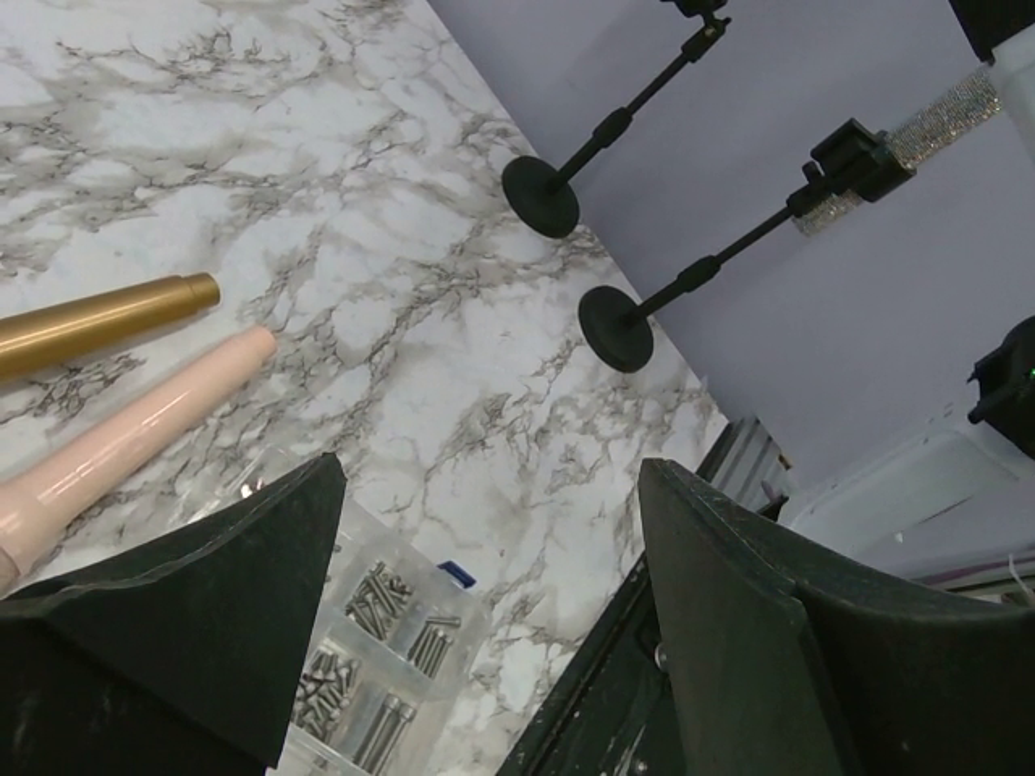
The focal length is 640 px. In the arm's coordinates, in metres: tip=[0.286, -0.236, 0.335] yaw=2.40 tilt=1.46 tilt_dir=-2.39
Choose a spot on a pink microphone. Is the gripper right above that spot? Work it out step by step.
Pink microphone: at (49, 493)
Going straight down, the gripper lands at: (193, 663)
Error right in the picture ≈ -0.096 m
Error up in the picture ≈ 0.067 m
Picture right, in the arm's axes = (cos(yaw), sin(yaw)) = (cos(2.40), sin(2.40)) = (-0.737, 0.675)
Picture up, in the arm's axes = (-sin(yaw), cos(yaw)) = (-0.675, -0.737)
Move = error right × picture right + error up × picture up = -0.096 × (-0.737, 0.675) + 0.067 × (-0.675, -0.737) = (0.026, -0.114) m
Goal = tip + move = (0.286, -0.236) + (0.026, -0.114) = (0.312, -0.350) m
Length of the move = √(0.026² + (-0.114)²) = 0.117 m
Lined up (within 0.02 m)? 0.117 ≥ 0.02, so no
